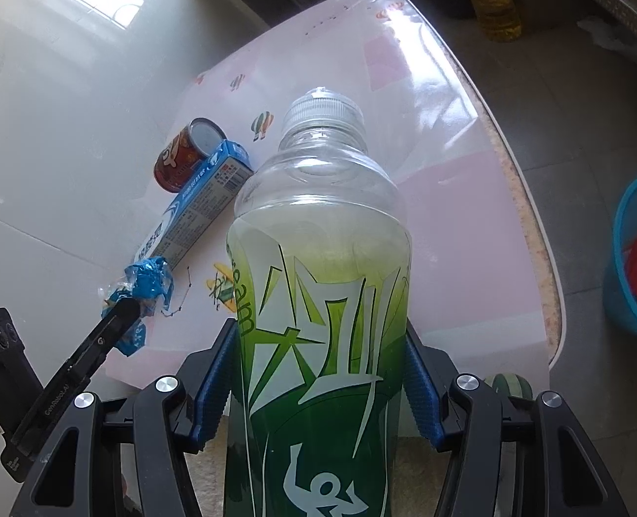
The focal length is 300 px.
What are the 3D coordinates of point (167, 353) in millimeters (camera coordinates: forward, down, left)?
(270, 97, 153)

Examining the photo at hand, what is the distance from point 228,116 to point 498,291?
1.348 feet

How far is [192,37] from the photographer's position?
0.694 metres

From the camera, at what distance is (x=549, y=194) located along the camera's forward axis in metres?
0.490

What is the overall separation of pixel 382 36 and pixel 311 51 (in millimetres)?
114

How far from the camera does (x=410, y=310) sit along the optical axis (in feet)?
0.473

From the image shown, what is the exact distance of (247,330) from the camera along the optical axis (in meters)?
0.086

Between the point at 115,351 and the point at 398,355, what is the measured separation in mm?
456

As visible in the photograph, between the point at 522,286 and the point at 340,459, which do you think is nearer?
the point at 340,459

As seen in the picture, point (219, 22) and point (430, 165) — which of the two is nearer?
point (430, 165)

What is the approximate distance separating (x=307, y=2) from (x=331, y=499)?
1763mm

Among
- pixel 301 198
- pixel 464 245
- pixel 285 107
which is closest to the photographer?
pixel 301 198

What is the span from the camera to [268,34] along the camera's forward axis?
473mm

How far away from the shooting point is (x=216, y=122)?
0.415 meters

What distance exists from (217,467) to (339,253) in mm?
260

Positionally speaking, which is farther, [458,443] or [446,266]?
[446,266]

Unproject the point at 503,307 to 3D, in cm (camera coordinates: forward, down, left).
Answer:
(11.7, 2.2, -8.3)

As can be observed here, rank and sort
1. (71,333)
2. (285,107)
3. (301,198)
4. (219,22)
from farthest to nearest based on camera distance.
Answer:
(219,22), (71,333), (285,107), (301,198)

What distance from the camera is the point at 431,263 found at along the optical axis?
14.7 cm

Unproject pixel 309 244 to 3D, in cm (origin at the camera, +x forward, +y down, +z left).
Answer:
(8.1, -0.4, 0.2)

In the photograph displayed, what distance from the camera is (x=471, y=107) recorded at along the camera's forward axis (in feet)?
0.532

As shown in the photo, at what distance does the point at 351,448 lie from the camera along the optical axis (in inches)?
2.87

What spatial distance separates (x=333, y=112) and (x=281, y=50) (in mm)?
391
